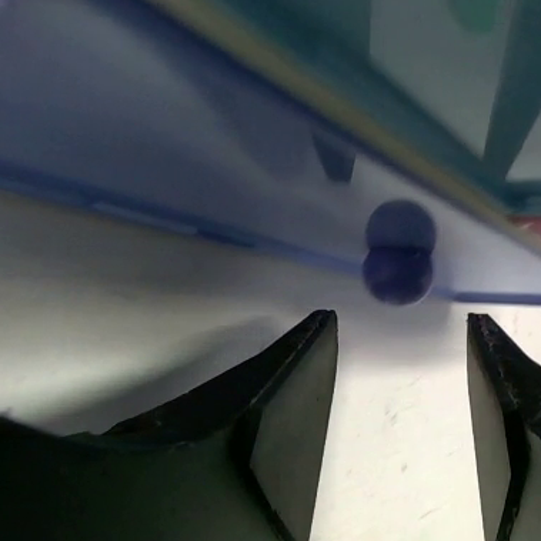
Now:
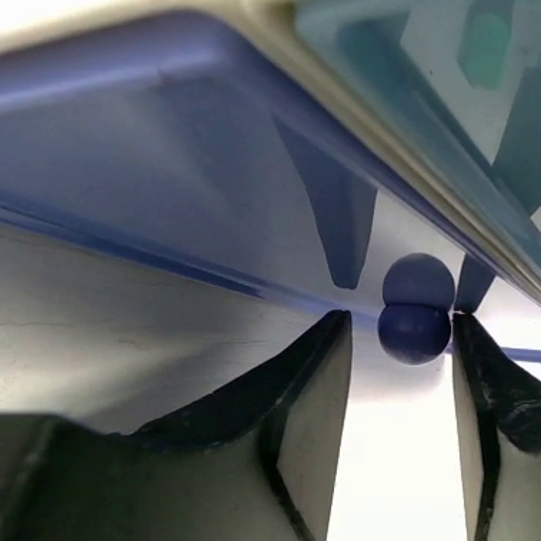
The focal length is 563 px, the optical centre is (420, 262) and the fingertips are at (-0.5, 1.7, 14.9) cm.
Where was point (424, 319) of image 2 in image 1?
[410, 265]
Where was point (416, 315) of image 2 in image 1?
[401, 262]
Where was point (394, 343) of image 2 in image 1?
[382, 290]
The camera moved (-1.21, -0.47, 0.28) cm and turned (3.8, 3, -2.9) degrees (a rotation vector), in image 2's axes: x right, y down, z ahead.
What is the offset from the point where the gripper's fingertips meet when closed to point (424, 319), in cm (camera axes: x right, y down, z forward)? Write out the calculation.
Match in image 1: (410, 265)
Lens distortion: small
Without the rotation = (410, 265) rotated by (-3.8, -3, 2.9) degrees = (379, 301)
Parallax in x = 379 − 424 = -45 px
Pixels from centre = 379 − 420 = -41 px
Depth = (focal length × move right − pixels from centre × move ahead) ÷ parallax = (563 × (-1.21) − (-41) × 0.28) ÷ (-45) = (-681.23 − (-11.48)) ÷ (-45) = -669.75 ÷ (-45) = 14.9 cm
Right of the camera = (x − centre x) × depth ÷ focal length = (424 − 420) × 14.9 ÷ 563 = 0.1 cm
Down from the camera = (y − centre y) × depth ÷ focal length = (319 − 262) × 14.9 ÷ 563 = 1.5 cm
From the fingertips = (right, down, depth) − fingertips = (0.1, 1.5, 14.9) − (-0.5, 1.7, 14.9) = (0.6, -0.2, 0.0) cm
Is that point where the fingertips would close? yes
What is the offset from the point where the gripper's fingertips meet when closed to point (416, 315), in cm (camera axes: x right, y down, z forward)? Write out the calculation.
Match in image 1: (401, 262)
Lens distortion: small
Without the rotation = (401, 262) rotated by (-3.8, -3, 2.9) degrees = (370, 298)
Parallax in x = 370 − 416 = -46 px
Pixels from centre = 370 − 420 = -50 px
Depth = (focal length × move right − pixels from centre × move ahead) ÷ parallax = (563 × (-1.21) − (-50) × 0.28) ÷ (-46) = (-681.23 − (-14)) ÷ (-46) = -667.23 ÷ (-46) = 14.5 cm
Right of the camera = (x − centre x) × depth ÷ focal length = (416 − 420) × 14.5 ÷ 563 = -0.1 cm
Down from the camera = (y − centre y) × depth ÷ focal length = (315 − 262) × 14.5 ÷ 563 = 1.4 cm
From the fingertips = (right, down, depth) − fingertips = (-0.1, 1.4, 14.5) − (-0.5, 1.7, 14.9) = (0.4, -0.3, -0.4) cm
Is that point where the fingertips would close? yes
